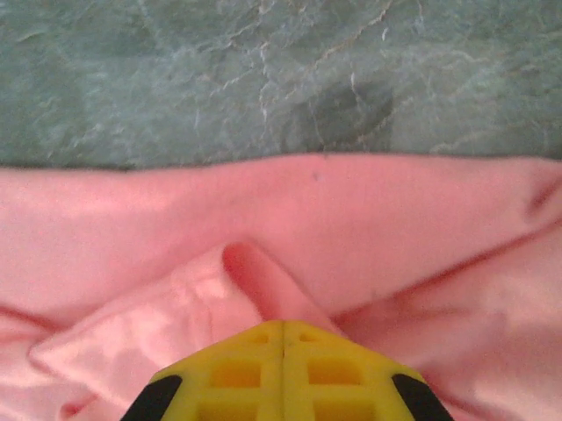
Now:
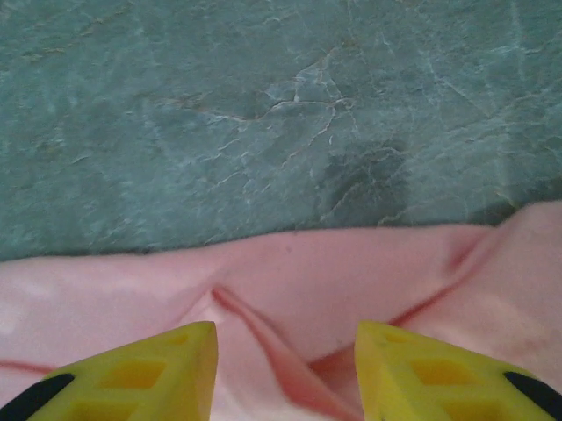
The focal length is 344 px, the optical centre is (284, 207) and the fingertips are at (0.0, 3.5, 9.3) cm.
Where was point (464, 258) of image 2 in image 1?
[545, 200]
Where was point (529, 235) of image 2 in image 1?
out of view
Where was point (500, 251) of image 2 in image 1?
out of view
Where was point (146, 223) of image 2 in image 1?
[125, 132]
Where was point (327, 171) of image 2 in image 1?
[373, 77]
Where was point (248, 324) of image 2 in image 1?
[260, 268]
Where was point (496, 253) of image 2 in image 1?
out of view
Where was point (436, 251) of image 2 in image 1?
[514, 189]
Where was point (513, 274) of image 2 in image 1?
out of view
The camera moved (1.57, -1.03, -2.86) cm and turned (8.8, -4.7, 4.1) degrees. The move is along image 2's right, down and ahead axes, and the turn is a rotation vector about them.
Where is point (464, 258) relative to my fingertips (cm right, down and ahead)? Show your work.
Same point in image 1: (545, 200)
Lens distortion: small
Corrected for the turn = (545, 200) rotated by (-8.8, 4.7, -4.1) degrees = (595, 233)
Parallax in x = 595 − 464 = 131 px
Pixels from centre = 595 − 284 = 311 px
Depth = (focal length × move right − pixels from centre × move ahead) / parallax = (344 × 1.57 − 311 × (-2.86)) / 131 = (540.08 − (-889.46)) / 131 = 1429.54 / 131 = 10.9 cm
Right of the camera = (x − centre x) × depth / focal length = (464 − 284) × 10.9 / 344 = 5.7 cm
Down from the camera = (y − centre y) × depth / focal length = (258 − 207) × 10.9 / 344 = 1.6 cm
Offset = (right, down, depth) − fingertips = (5.7, 1.6, 10.9) − (0.0, 3.5, 9.3) = (5.7, -1.9, 1.6) cm
If I closed now, would that point be between the fingertips? no
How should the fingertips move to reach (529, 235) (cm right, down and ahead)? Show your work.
Same point in image 1: out of view, so can't triangulate
Depth ≈ 10.7 cm
Right of the camera = (x − centre x) × depth / focal length = (529 − 284) × 10.7 / 344 = 7.6 cm
Down from the camera = (y − centre y) × depth / focal length = (235 − 207) × 10.7 / 344 = 0.9 cm
Offset = (right, down, depth) − fingertips = (7.6, 0.9, 10.7) − (0.0, 3.5, 9.3) = (7.6, -2.6, 1.4) cm
If I closed now, would that point be between the fingertips? no
